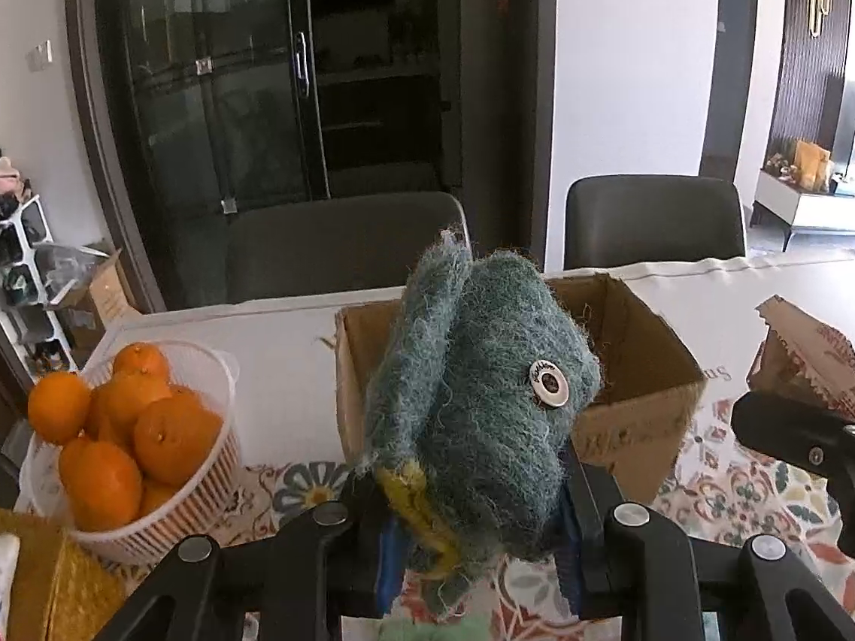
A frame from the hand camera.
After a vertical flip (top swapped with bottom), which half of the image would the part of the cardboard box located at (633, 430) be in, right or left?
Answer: right
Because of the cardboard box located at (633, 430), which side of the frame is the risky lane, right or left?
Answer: right
